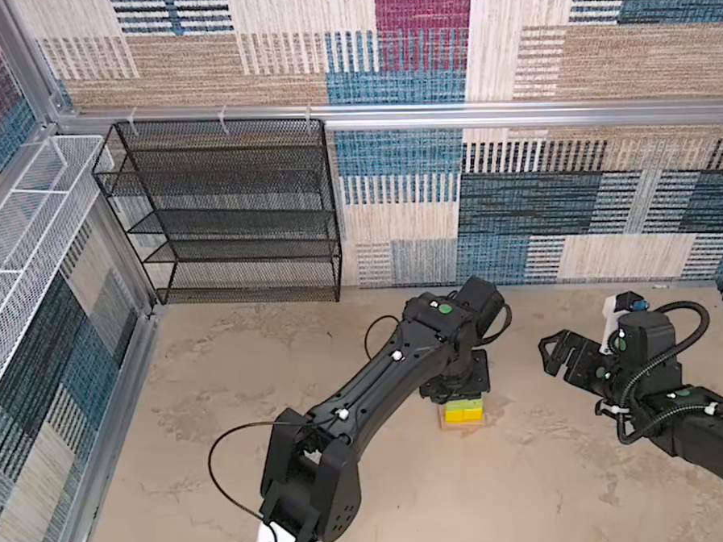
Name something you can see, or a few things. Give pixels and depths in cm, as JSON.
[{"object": "natural wood block", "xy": [445, 424], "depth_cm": 102.3}, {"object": "black mesh wire shelf", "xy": [222, 210], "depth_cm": 112.0}]
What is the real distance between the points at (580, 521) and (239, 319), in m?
0.725
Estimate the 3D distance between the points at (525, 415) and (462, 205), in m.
0.399
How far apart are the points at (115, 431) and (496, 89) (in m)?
0.855
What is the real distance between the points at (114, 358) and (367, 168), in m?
0.595
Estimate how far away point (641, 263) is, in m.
1.238
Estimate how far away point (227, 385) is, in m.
1.086
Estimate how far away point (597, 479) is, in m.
0.966
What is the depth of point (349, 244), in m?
1.187
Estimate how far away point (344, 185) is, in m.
1.088
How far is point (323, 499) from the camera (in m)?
0.600
